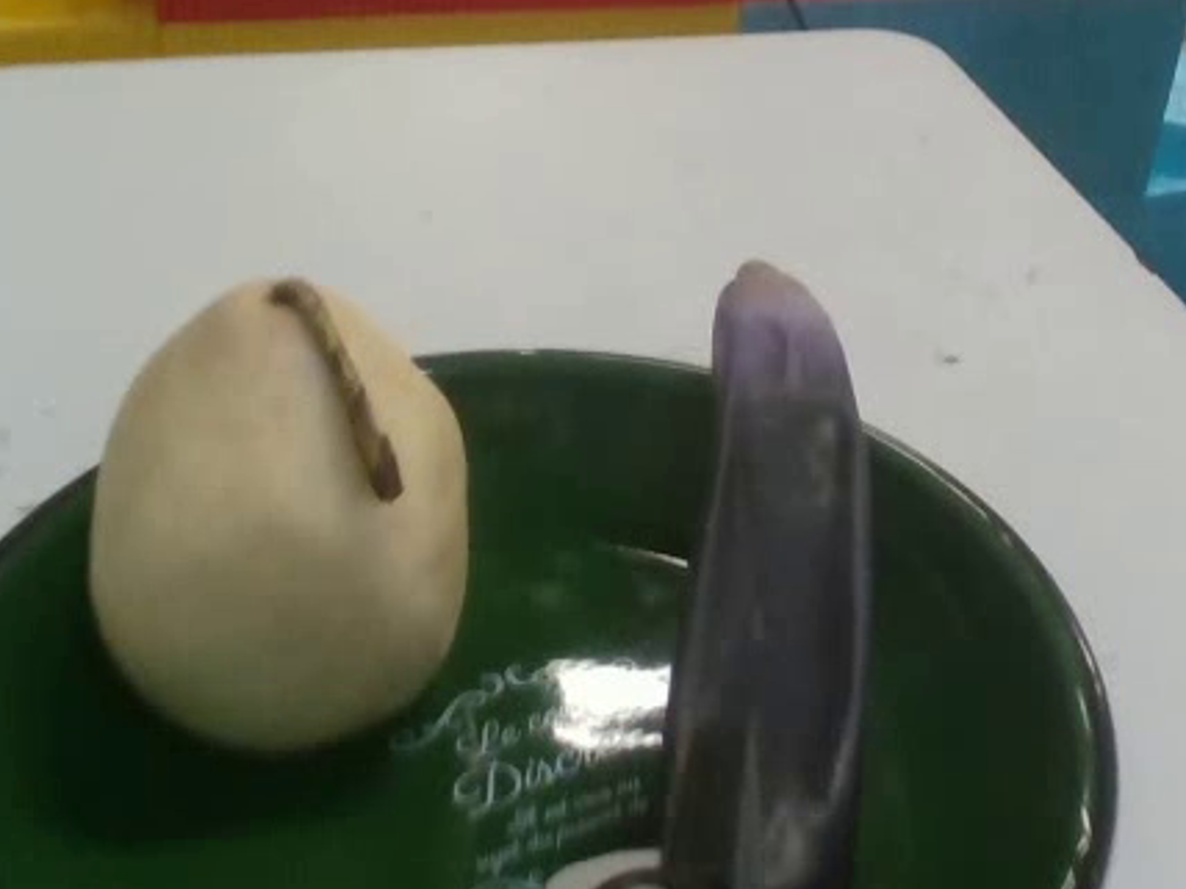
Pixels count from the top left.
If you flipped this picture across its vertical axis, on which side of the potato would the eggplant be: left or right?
left

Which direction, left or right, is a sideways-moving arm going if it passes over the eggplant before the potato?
left

